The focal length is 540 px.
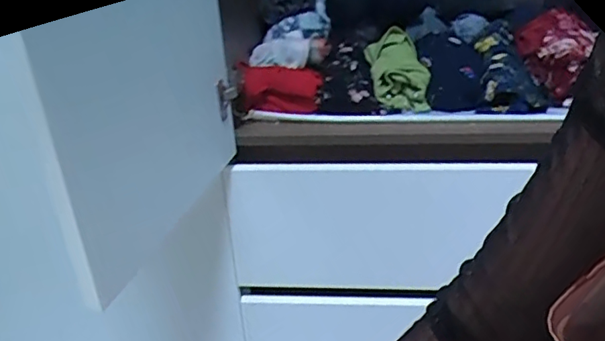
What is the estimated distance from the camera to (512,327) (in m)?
0.306

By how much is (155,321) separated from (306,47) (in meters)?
0.591

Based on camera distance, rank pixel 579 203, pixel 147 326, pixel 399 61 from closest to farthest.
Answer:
pixel 579 203 < pixel 399 61 < pixel 147 326

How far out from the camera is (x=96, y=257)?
85.6cm

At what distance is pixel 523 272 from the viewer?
29.4 cm

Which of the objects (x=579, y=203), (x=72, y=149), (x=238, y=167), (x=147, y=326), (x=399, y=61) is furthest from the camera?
(x=147, y=326)

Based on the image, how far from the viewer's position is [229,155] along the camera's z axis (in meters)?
0.971

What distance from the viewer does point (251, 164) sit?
0.865 m

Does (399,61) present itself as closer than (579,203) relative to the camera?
No

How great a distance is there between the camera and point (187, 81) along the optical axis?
0.684 m

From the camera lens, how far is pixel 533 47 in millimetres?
920

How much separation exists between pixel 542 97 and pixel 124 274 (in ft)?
2.482

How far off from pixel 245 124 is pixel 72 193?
0.972 ft

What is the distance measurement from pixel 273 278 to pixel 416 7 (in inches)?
24.26

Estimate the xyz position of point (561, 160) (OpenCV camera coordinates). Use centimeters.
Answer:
(13.6, -0.5, 28.1)

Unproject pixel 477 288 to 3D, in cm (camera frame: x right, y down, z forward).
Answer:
(10.7, 7.2, 32.7)

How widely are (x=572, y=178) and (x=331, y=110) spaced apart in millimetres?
611

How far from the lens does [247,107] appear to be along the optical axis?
855mm

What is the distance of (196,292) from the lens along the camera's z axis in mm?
1002

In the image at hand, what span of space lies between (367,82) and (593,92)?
0.629 meters

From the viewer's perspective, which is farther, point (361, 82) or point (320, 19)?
point (320, 19)

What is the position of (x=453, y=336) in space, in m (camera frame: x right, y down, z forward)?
(0.095, 0.104, 0.336)
